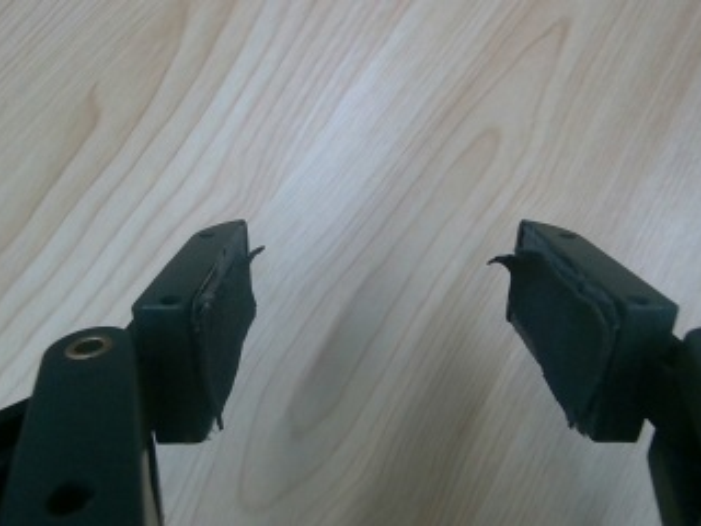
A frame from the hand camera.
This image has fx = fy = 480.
Input: Can you tell how far the spot at x=518, y=395 is from the camera?
Output: 121 millimeters
Input: I wonder if the spot at x=248, y=58 is further away from the camera than the spot at x=167, y=380.
Output: yep
Input: Say how far the spot at x=167, y=380 is from the spot at x=299, y=496.
Output: 62 millimeters
Input: whats closer to the camera the spot at x=524, y=165 or the spot at x=147, y=356
Output: the spot at x=147, y=356
Input: Tell me the distance from the camera to the spot at x=299, y=496.
Output: 117 millimeters
Input: How far back from the lens is the spot at x=502, y=290?
Output: 131 millimeters
